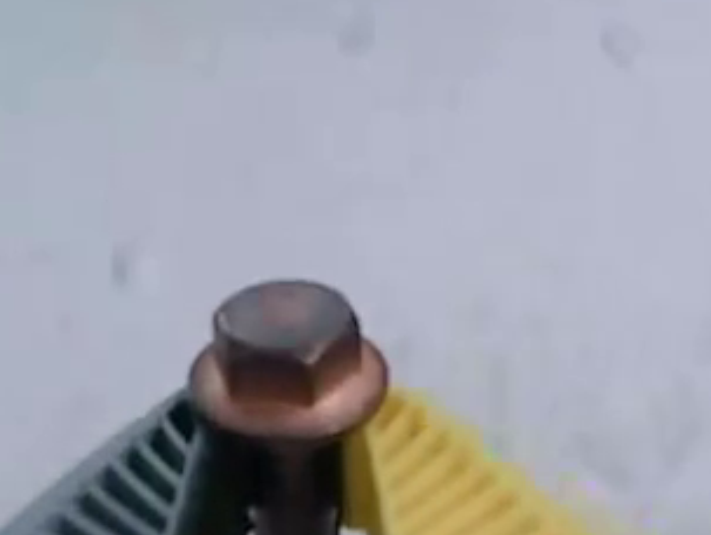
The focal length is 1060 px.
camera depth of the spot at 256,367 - 11.5 cm
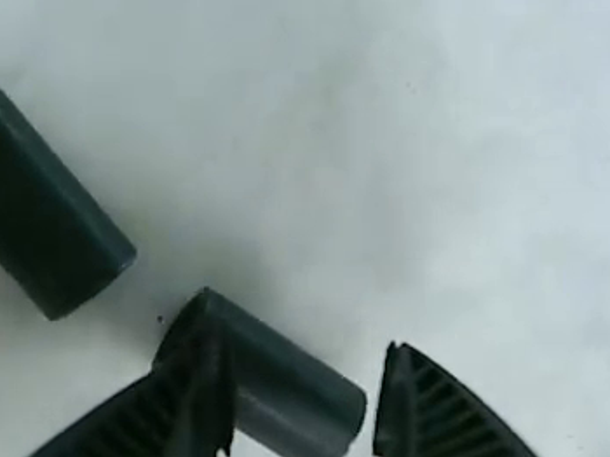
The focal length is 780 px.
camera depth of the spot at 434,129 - 15.4 cm
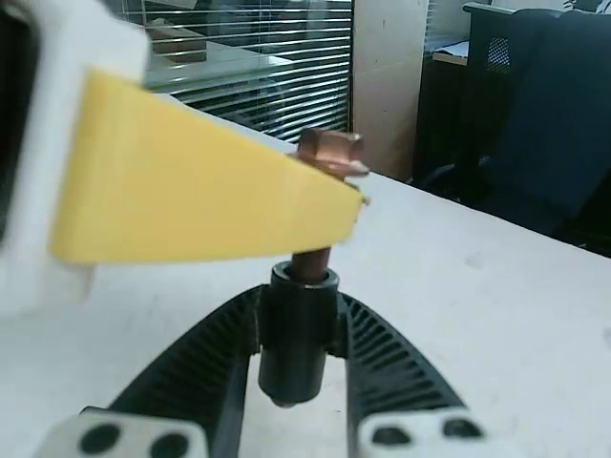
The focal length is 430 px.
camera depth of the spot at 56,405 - 23.2 cm
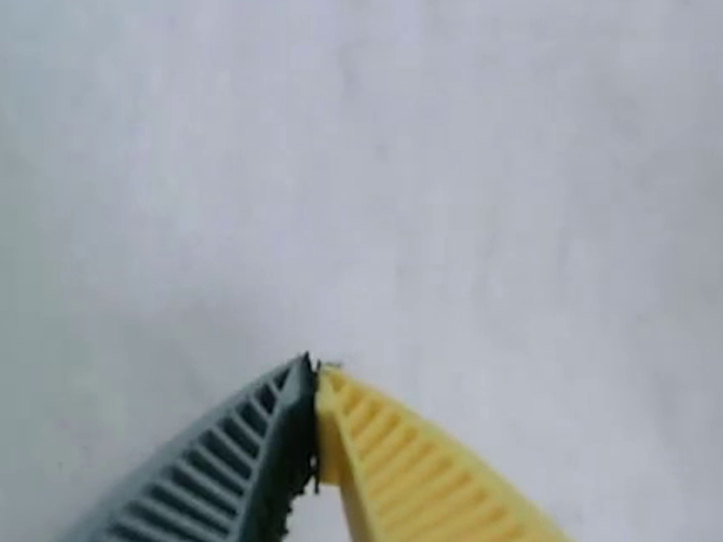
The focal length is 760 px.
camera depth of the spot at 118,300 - 16.7 cm
